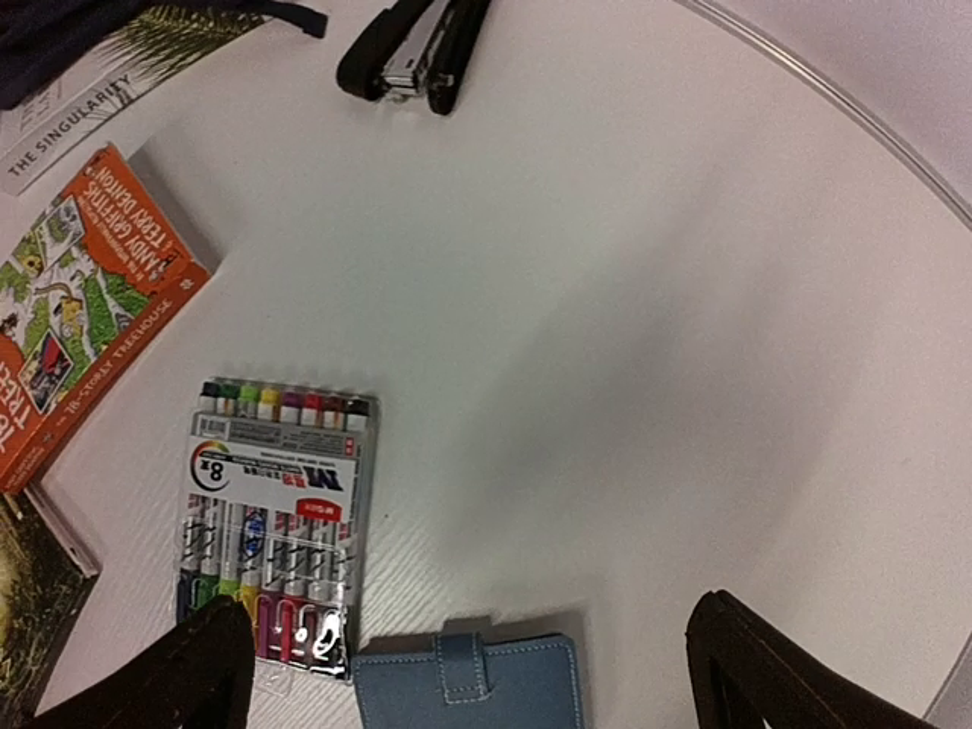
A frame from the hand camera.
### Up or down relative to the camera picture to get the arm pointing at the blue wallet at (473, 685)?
down

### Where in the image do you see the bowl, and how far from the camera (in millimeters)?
no bowl in view

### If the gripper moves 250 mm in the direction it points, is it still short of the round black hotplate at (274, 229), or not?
not in frame

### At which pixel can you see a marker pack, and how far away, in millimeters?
(275, 509), 234 mm

